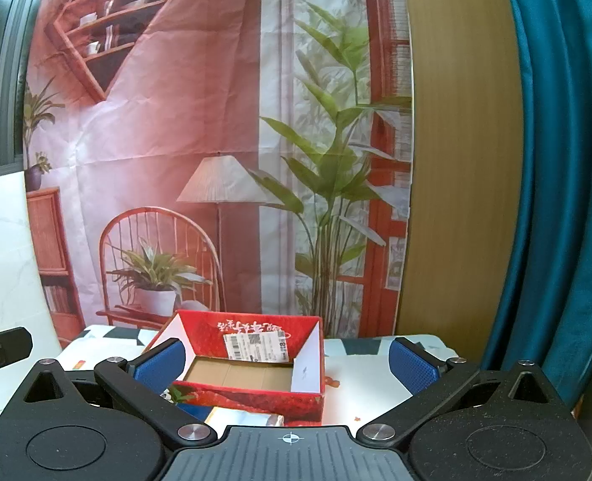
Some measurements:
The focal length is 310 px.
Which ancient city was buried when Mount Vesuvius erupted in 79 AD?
Pompeii, along with nearby Herculaneum
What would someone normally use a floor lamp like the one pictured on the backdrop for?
A floor lamp is normally used to light up a room.
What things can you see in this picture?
Open red box, table, printed backdrop, wooden panel, curtain, black gripper
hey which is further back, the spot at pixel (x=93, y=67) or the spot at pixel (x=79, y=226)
spot at pixel (x=79, y=226)
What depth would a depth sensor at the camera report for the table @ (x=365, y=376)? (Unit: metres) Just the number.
0.622
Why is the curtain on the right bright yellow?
It isn't yellow; it's teal blue.
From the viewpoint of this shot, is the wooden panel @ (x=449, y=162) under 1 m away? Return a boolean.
True
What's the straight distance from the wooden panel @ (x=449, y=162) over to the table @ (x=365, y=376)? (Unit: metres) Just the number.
0.554
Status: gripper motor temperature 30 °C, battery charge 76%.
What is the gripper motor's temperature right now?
The gripper motor's temperature is 30 °C.
